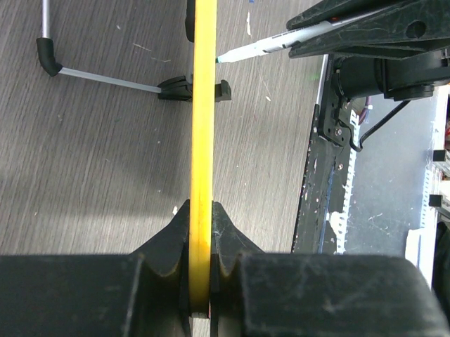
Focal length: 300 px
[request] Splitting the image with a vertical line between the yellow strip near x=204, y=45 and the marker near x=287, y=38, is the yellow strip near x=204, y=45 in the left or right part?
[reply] Left.
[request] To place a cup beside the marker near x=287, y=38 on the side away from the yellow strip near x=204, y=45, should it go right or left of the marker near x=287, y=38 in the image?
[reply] Right.
